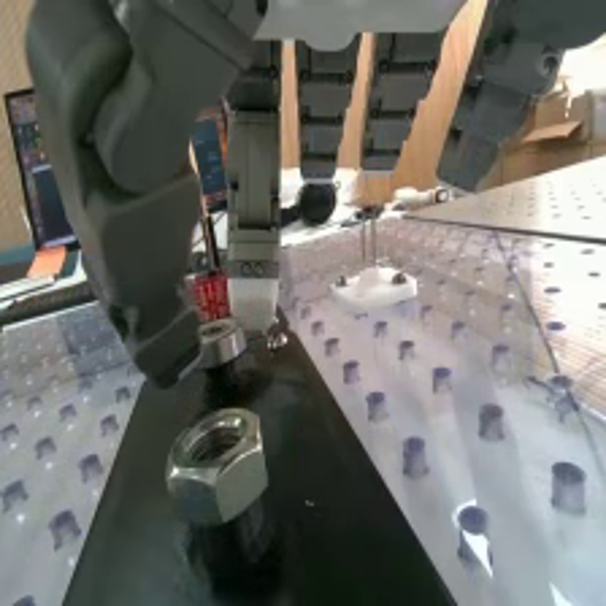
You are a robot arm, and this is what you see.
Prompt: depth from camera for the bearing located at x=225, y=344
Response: 13 centimetres.

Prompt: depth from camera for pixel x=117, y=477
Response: 10 centimetres.

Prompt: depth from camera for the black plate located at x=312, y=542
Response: 7 centimetres.

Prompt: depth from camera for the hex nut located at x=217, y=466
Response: 7 centimetres.

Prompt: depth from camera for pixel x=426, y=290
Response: 20 centimetres.

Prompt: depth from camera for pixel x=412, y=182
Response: 281 centimetres.

